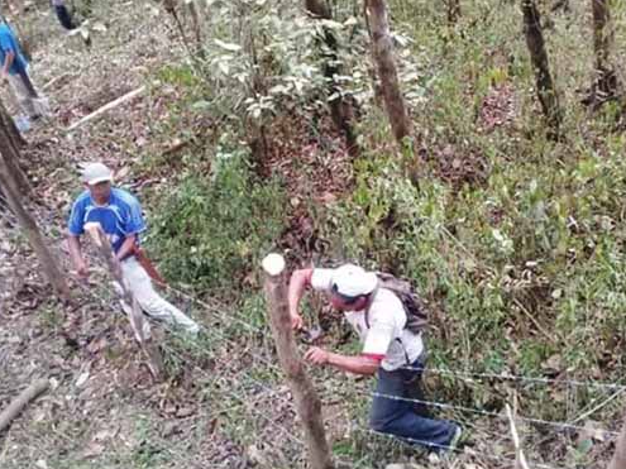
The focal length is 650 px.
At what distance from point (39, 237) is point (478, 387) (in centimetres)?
379

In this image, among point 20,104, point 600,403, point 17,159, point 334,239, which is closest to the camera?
point 600,403

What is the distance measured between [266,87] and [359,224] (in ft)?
6.24

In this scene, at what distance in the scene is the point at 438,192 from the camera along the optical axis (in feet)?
14.7

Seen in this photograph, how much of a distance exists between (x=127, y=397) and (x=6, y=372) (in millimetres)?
1230

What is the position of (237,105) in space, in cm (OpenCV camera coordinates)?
(-71, -120, 606)

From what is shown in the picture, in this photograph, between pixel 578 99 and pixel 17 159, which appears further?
pixel 17 159

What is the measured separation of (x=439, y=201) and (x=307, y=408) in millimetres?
1790

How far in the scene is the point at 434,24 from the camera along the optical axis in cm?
718

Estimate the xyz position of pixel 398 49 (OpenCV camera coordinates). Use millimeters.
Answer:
(851, -1826, 6388)

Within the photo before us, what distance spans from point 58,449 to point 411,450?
8.16 feet

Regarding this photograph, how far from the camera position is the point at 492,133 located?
5949 millimetres

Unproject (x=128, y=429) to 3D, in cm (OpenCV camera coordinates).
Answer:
(-131, 139, 464)

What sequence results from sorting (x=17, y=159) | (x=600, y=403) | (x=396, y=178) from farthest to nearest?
1. (x=17, y=159)
2. (x=396, y=178)
3. (x=600, y=403)

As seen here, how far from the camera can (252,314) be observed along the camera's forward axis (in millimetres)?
5253

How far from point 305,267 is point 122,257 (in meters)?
1.53

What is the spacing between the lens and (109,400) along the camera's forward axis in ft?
16.3

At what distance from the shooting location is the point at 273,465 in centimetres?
403

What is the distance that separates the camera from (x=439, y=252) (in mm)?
4265

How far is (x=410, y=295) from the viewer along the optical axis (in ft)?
12.7

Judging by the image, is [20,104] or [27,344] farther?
[20,104]

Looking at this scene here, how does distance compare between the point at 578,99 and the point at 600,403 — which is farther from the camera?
the point at 578,99

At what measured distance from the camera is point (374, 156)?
17.3ft
